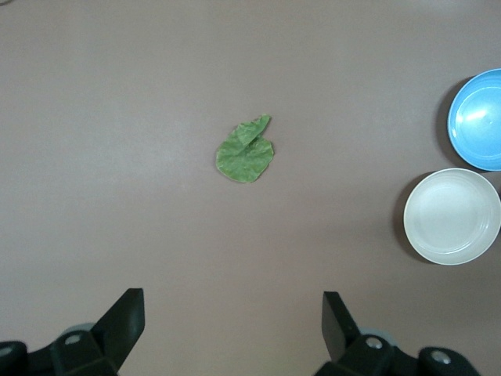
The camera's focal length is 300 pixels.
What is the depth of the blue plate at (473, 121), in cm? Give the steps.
Physical size: about 17.2 cm
Edge pixels: (474, 77), (474, 166)
Size in pixels = 166 - 77 = 89 px
Distance from the camera = focal length * physical size / size in pixels = 300 * 17.2 / 89 = 58.0 cm
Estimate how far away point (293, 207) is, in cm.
63.4
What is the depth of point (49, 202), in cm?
63.7
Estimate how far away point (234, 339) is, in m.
0.660
